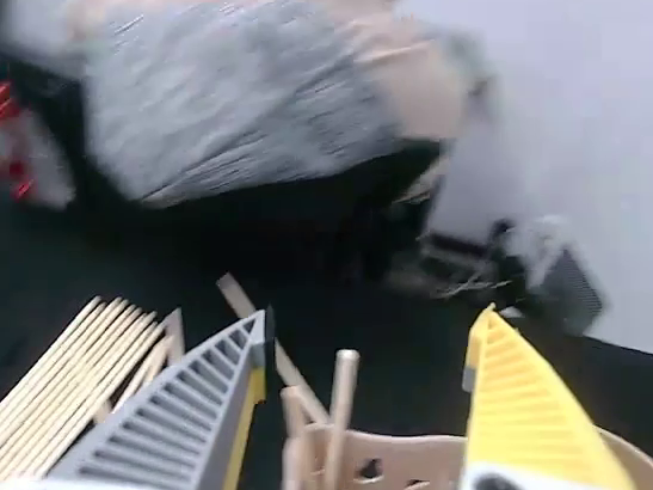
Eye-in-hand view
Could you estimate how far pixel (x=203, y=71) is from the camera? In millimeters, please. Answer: 408
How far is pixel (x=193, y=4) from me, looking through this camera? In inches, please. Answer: 16.1
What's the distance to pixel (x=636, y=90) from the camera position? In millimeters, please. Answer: 1023
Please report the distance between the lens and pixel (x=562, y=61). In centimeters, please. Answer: 105.9
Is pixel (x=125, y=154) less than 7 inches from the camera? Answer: No.
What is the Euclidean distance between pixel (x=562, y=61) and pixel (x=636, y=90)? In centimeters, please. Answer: 14.4
